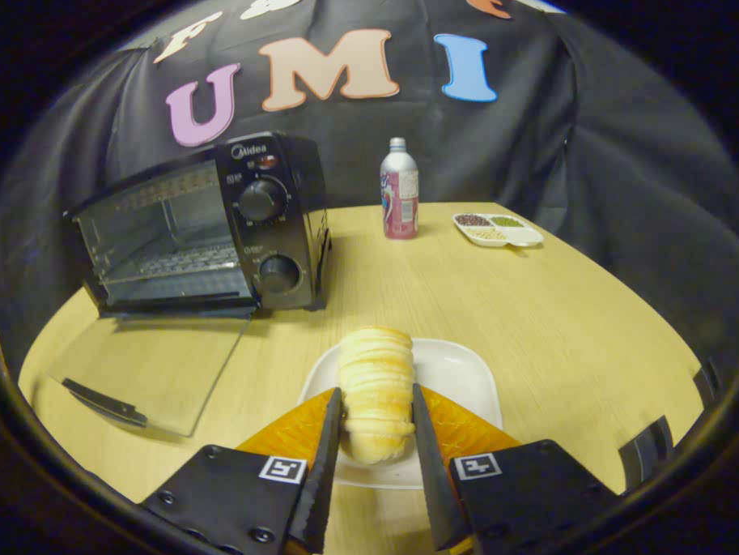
**Estimate depth: the white plate seen at (463, 375). [millimeters]**
185

**Is the pale ridged bread roll seen at (375, 375) farther from the camera than the small white divided dish seen at (499, 228)? True or false?**
False.

**what is the distance from camera to pixel (453, 131) minus the distance to pixel (371, 394)
[millimeters]**
460

**Estimate the distance from the camera to the black toaster oven seen at (202, 226). [millimeters]**
381

**Estimate the distance from the camera to pixel (481, 354). [millimeters]**
214

**Pixel (227, 173) — depth? [millimeters]**
180

**Estimate how far from the lens pixel (297, 121) is. [millimeters]**
565

